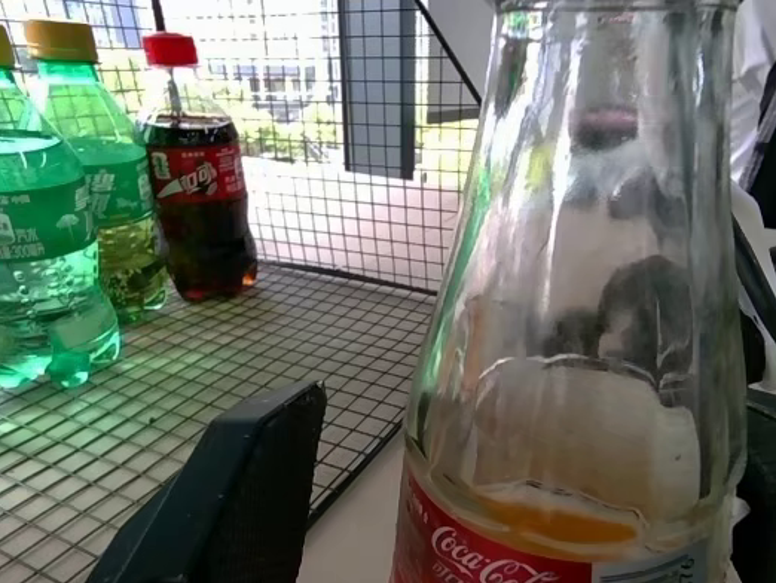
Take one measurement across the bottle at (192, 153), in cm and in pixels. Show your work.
Actual span ≈ 15.6 cm
Edges: (170, 33), (220, 295)
Span in pixels = sqrt((220 - 170)^2 + (295 - 33)^2) = 267 px
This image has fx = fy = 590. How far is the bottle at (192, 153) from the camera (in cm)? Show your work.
Distance = focal length * actual span / span in pixels = 590 * 15.6 / 267 = 34.5 cm
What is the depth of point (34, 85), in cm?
29.5
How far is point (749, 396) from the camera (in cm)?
8.2
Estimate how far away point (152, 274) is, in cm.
35.7
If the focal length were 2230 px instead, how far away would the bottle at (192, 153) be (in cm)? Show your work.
Distance = focal length * actual span / span in pixels = 2230 * 15.6 / 267 = 130.3 cm
